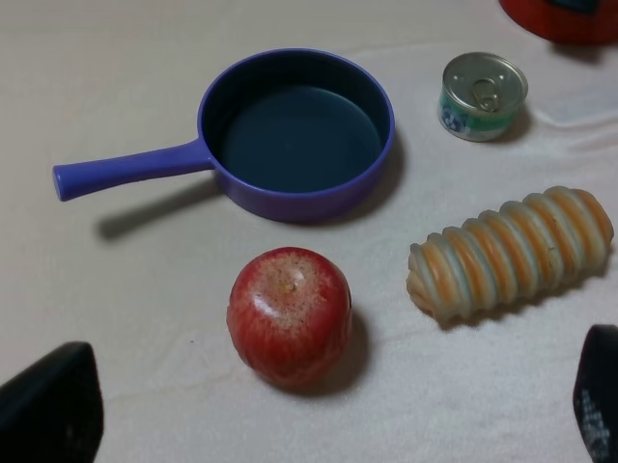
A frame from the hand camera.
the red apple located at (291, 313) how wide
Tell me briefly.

The red apple located at (291, 313): about 75 mm.

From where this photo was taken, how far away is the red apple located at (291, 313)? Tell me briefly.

The red apple located at (291, 313) sits about 315 mm away.

